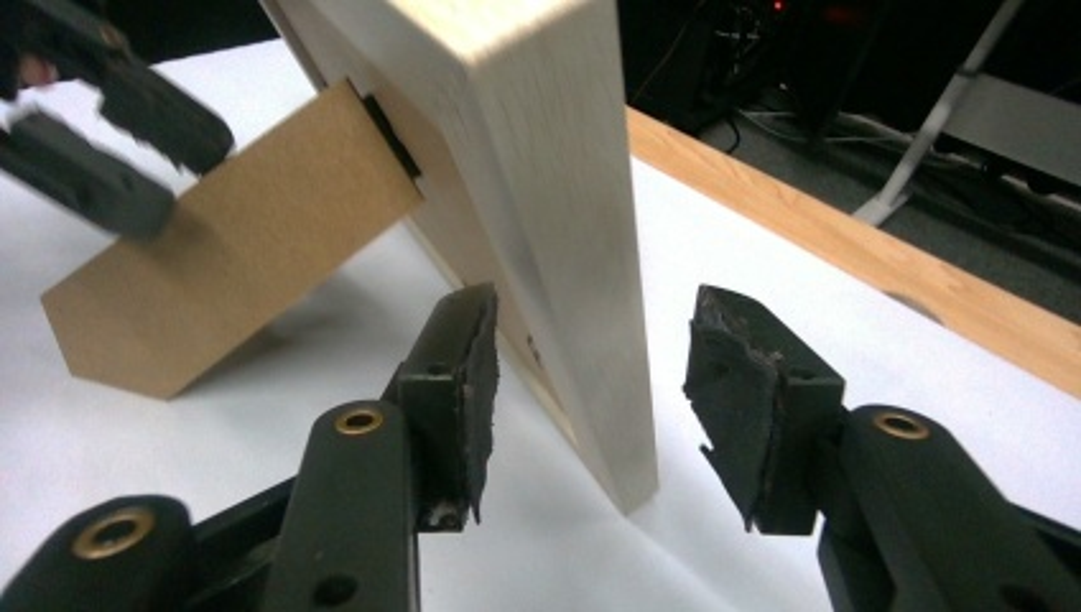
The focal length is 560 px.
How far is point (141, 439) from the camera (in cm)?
22.3
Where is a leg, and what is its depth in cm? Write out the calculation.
Position in the image: (243, 243)
Edge pixels: (184, 192), (272, 314)
Size in pixels = sqrt((272 - 184)^2 + (314 - 192)^2) = 150 px
True size: about 5.1 cm
Distance = focal length * true size / size in pixels = 560 * 5.1 / 150 = 19.0 cm
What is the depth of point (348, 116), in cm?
18.0
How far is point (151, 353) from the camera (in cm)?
22.2
